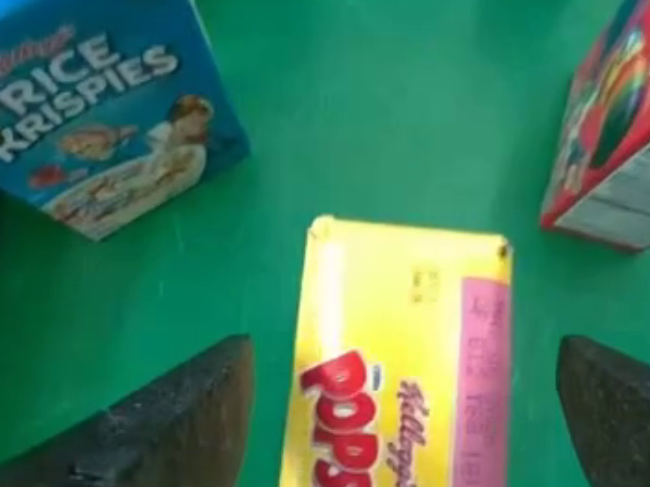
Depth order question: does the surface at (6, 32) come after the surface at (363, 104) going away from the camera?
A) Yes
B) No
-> B)
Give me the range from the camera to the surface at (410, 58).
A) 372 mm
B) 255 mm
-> B)
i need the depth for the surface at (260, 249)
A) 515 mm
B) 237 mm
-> B)
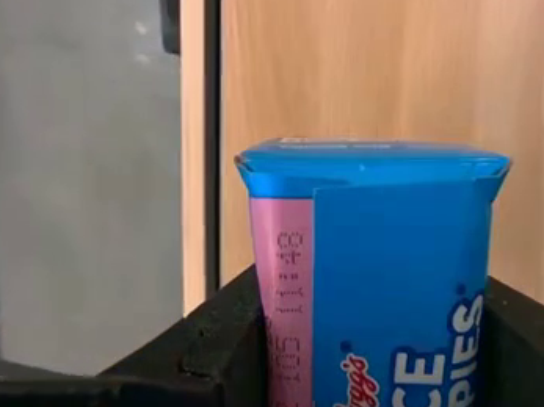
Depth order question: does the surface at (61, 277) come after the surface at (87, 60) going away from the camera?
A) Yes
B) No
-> A)
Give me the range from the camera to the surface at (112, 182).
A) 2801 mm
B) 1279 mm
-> B)
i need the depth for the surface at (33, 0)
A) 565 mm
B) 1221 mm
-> B)
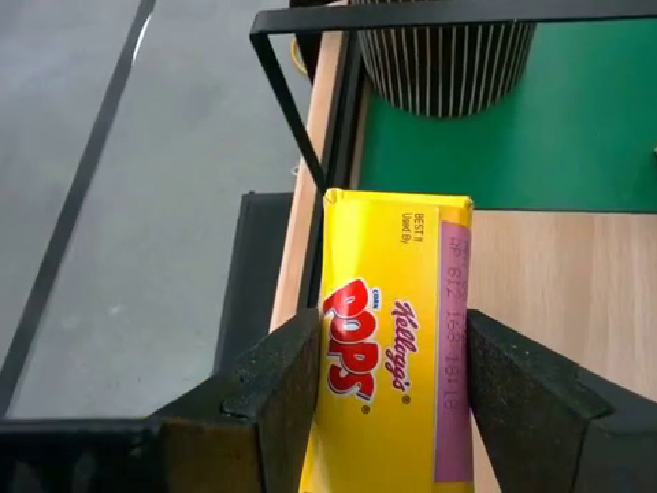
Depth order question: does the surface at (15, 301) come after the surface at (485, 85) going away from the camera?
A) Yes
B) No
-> A)
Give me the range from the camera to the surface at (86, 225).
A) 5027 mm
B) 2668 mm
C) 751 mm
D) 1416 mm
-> D)
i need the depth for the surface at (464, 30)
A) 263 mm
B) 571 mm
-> A)
